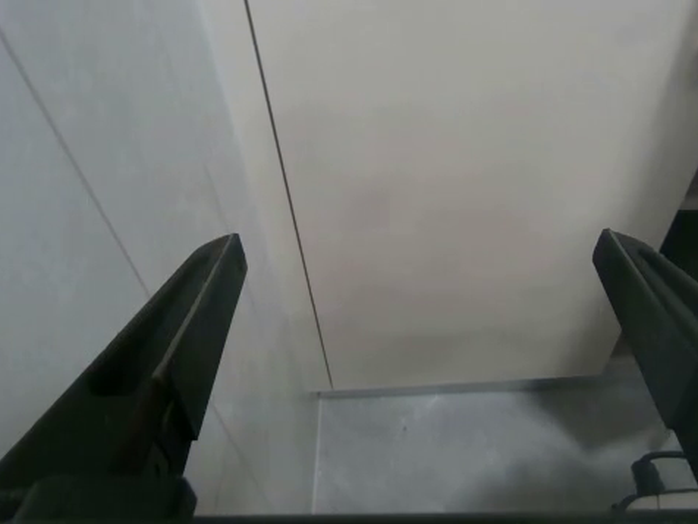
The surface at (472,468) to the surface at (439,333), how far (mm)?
213
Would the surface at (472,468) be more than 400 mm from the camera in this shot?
Yep.
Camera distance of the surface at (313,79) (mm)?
509
